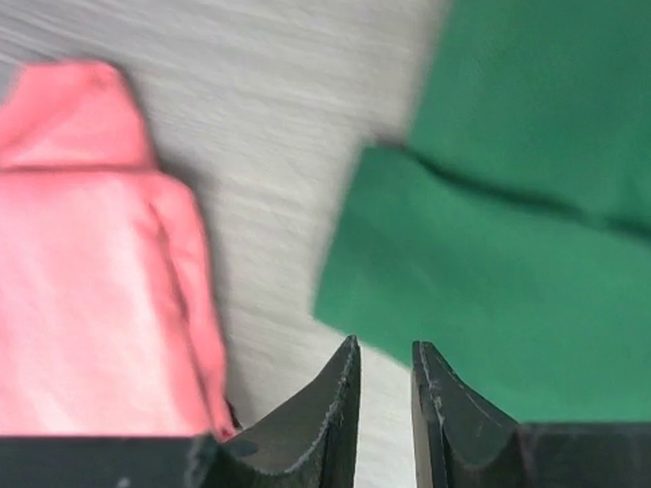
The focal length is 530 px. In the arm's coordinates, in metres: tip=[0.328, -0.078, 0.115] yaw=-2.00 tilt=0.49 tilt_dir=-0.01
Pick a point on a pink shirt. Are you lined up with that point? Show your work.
Pink shirt: at (96, 335)
Spot straight below the gripper: (435, 240)
Error right in the image ≈ -0.173 m
Error up in the image ≈ -0.061 m
Image right, in the arm's axes = (cos(yaw), sin(yaw)) = (cos(-2.00), sin(-2.00)) = (-0.416, -0.909)
Image up, in the arm's axes = (-sin(yaw), cos(yaw)) = (0.909, -0.416)
Move = error right · image right + error up · image up = -0.173 · (-0.416, -0.909) + (-0.061) · (0.909, -0.416) = (0.017, 0.183) m
New position = tip + move = (0.328, -0.078) + (0.017, 0.183) = (0.345, 0.105) m
Length of the move = √(0.017² + 0.183²) = 0.184 m
Lined up (within 0.02 m)? 0.184 ≥ 0.02, so no
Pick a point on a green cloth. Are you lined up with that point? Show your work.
Green cloth: at (597, 222)
Spot straight below the gripper: (435, 240)
Error right in the image ≈ 0.067 m
Error up in the image ≈ 0.013 m
Image right, in the arm's axes = (cos(yaw), sin(yaw)) = (cos(-2.00), sin(-2.00)) = (-0.416, -0.909)
Image up, in the arm's axes = (-sin(yaw), cos(yaw)) = (0.909, -0.416)
Move = error right · image right + error up · image up = 0.067 · (-0.416, -0.909) + 0.013 · (0.909, -0.416) = (-0.016, -0.066) m
New position = tip + move = (0.328, -0.078) + (-0.016, -0.066) = (0.312, -0.144) m
Length of the move = √((-0.016)² + (-0.066)²) = 0.068 m
Lined up (within 0.02 m)? 0.068 ≥ 0.02, so no
